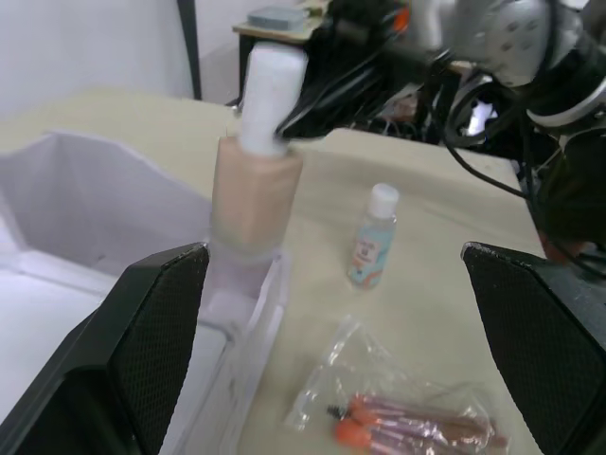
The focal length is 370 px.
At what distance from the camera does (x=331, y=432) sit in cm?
24.5

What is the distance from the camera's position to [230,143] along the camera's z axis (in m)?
0.188

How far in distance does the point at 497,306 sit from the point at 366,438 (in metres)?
0.197

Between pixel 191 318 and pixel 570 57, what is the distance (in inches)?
11.96

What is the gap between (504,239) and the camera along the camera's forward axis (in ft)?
1.434

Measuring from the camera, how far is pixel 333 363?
0.288m

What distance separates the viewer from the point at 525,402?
0.072 meters

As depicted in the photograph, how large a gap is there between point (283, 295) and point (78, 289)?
167 millimetres

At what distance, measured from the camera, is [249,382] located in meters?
0.250

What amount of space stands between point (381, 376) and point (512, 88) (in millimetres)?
242

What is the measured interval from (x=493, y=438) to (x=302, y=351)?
0.145 meters

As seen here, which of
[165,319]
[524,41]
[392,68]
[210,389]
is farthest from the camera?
[524,41]

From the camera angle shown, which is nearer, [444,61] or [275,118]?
[275,118]

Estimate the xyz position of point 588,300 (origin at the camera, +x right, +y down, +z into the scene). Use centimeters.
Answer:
(5.0, 1.3, 6.4)

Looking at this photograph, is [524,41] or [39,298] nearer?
[39,298]

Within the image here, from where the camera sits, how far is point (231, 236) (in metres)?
0.209

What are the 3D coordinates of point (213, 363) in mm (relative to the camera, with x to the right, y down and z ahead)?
(-36, 57, 153)

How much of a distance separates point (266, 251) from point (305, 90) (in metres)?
0.093

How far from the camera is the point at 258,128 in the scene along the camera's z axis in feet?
0.580

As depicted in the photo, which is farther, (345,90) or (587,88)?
(587,88)

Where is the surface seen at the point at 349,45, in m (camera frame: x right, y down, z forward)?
(0.025, -0.093, 0.194)

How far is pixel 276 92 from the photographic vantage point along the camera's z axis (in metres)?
0.169

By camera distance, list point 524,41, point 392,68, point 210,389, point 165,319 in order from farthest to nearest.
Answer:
point 524,41
point 392,68
point 210,389
point 165,319
